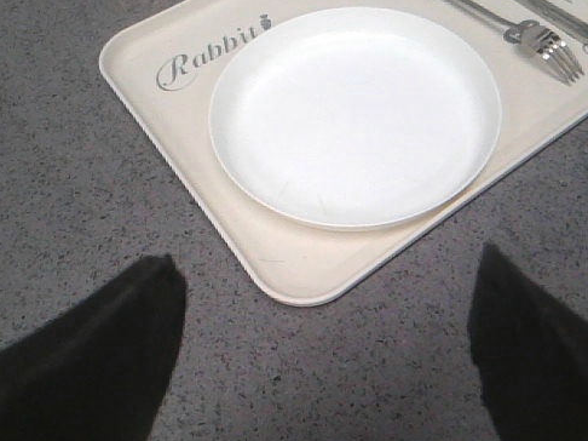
Can I get the width of the round white plate? [cm] Reply in plain English.
Answer:
I'd say 18.2cm.
How far away does the steel fork sit from the point where this was shot? [cm] Reply in plain English.
Answer:
Depth: 42.6cm.
